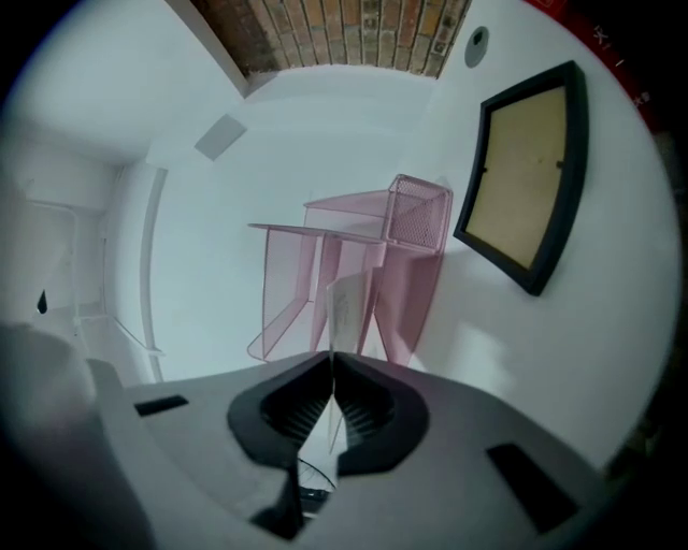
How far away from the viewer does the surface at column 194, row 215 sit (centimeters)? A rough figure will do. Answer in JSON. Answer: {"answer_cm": 61}
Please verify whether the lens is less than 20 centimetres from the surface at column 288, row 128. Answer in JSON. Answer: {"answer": false}
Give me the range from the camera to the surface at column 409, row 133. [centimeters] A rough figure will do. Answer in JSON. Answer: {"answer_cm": 47}
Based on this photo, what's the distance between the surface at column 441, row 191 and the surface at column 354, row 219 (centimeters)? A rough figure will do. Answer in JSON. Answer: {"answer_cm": 34}
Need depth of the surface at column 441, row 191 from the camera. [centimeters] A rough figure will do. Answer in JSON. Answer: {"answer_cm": 17}
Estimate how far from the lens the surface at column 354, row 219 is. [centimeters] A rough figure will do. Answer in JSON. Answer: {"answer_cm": 49}
